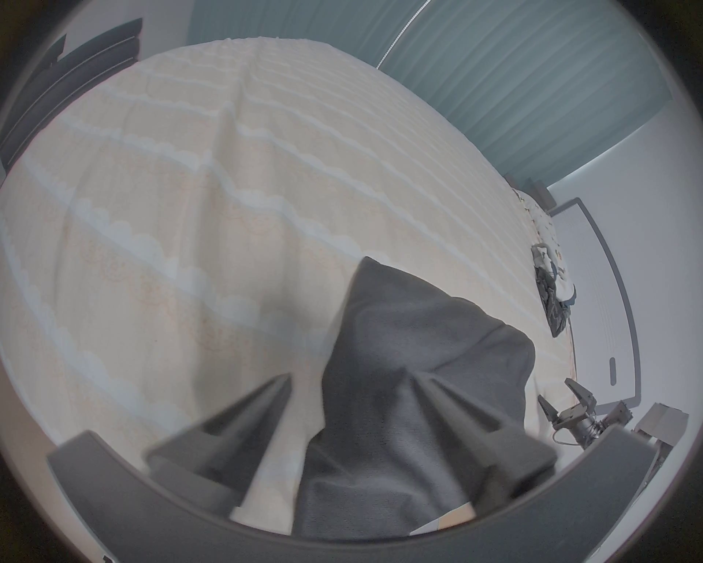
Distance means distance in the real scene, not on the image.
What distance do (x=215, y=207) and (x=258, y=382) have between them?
0.362ft

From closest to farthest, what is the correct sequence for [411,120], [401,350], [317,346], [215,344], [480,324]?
[215,344]
[317,346]
[401,350]
[480,324]
[411,120]

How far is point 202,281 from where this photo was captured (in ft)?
0.288

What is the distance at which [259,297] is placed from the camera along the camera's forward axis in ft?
0.336

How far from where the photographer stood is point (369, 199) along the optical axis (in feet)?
0.599

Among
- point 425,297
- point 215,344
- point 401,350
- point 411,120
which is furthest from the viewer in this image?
point 411,120

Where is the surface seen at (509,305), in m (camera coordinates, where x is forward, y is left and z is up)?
(0.284, -0.291, -0.044)

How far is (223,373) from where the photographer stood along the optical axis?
7.9cm

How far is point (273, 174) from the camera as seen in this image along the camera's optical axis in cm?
13.7

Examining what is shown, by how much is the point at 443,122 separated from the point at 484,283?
87.7cm

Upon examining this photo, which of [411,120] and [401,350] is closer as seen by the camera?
[401,350]

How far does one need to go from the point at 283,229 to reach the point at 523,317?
468 millimetres

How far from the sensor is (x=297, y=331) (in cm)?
10.7

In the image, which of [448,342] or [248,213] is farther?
[448,342]

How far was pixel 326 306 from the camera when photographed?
122mm

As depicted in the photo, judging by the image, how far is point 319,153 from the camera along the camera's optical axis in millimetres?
173

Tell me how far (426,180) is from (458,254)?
5.22 inches

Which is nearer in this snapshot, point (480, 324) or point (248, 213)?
point (248, 213)

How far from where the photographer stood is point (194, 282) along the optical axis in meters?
0.085

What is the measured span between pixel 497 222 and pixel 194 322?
0.604 m

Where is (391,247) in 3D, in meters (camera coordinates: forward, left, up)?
(0.174, -0.038, 0.032)

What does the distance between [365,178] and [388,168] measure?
59 millimetres

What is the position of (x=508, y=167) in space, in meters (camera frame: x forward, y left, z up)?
(1.165, -1.345, 0.969)
